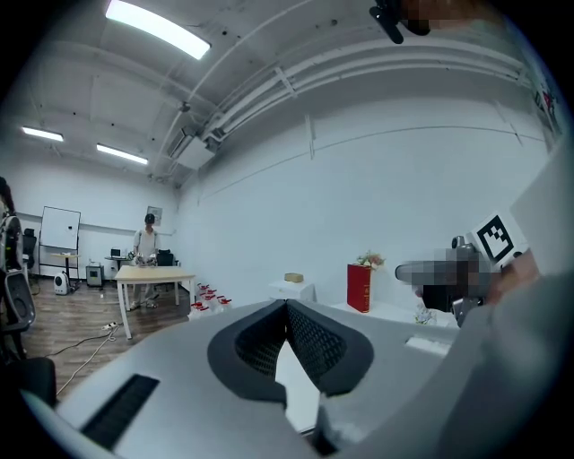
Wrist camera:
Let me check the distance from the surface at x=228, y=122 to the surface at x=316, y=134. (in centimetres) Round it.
129 centimetres

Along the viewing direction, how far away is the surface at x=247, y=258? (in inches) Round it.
65 inches

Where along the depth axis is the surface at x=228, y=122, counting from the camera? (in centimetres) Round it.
157 centimetres

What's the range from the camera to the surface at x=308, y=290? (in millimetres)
1068 millimetres

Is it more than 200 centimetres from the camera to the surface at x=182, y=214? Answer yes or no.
yes

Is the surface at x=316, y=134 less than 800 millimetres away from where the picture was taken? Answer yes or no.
no

